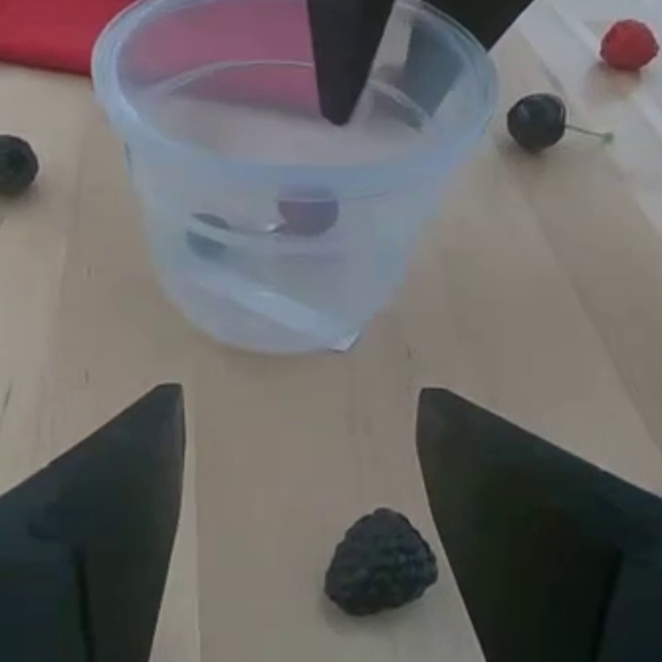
As the picture shows it, must the red cherry @ (629, 46) be moved right or left so that it lines up with the unmoving gripper? Answer: Left.
To reach the red cherry @ (629, 46), which is stationary, would the blackberry @ (381, 571) move closer to the camera or farther from the camera? Answer: Farther.
Compared to the red cherry @ (629, 46), is the blackberry @ (381, 571) more to the left or to the right in this photo? Answer: Left.
On the screen, to get to the red cherry @ (629, 46), which vertical direction does the blackberry @ (381, 571) need to take? Answer: Up.
